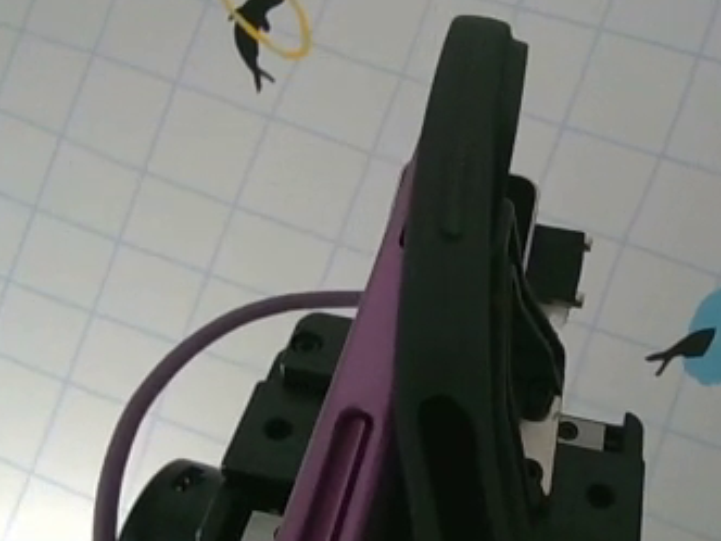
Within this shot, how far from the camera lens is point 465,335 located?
0.271 ft

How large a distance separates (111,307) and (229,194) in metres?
0.144

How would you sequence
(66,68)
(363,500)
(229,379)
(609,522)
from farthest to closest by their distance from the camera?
(66,68) > (229,379) > (609,522) > (363,500)

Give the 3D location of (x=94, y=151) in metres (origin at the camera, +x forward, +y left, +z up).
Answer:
(0.801, 0.238, 0.108)

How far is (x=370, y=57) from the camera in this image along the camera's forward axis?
2.497 feet

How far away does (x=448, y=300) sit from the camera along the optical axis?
85mm

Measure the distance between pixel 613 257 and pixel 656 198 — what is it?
62mm

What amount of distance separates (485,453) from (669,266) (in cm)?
65.7

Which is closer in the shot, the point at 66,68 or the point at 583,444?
the point at 583,444

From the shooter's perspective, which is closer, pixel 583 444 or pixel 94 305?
pixel 583 444

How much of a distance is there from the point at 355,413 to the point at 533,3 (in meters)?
0.704

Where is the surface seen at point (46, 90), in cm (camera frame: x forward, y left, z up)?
(81.7, 28.5, 16.5)

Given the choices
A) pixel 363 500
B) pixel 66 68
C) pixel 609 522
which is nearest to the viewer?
pixel 363 500

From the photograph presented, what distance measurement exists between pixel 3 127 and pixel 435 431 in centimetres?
82.5

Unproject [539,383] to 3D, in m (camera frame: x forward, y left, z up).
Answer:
(0.193, -0.041, -0.026)

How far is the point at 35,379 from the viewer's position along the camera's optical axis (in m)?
0.786

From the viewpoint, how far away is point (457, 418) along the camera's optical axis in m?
0.080

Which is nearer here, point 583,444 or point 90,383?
point 583,444

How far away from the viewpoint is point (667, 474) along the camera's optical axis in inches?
26.21

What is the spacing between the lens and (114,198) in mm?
792

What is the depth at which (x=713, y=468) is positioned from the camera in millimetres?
659

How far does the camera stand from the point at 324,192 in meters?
0.754
